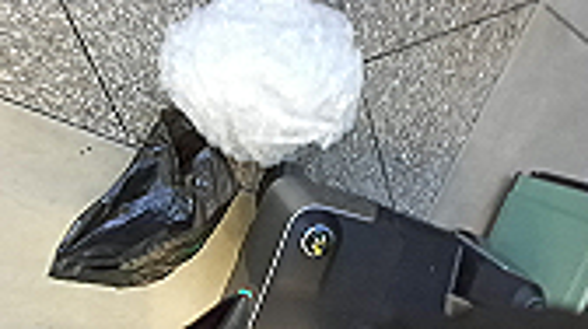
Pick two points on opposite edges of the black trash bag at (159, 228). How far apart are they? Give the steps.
Real span ≈ 16.9 cm
Edge pixels: (110, 189), (189, 253)
Span in the image = √((189 − 110)² + (253 − 189)²) = 102 px
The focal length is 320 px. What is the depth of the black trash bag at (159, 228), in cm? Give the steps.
Distance = focal length × real span / span in the image = 320 × 16.9 / 102 = 53.0 cm
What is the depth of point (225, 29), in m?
0.473
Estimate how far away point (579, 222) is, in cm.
78.1
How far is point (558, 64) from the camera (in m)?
0.987
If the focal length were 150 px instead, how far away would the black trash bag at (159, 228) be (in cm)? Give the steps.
Distance = focal length × real span / span in the image = 150 × 16.9 / 102 = 24.9 cm
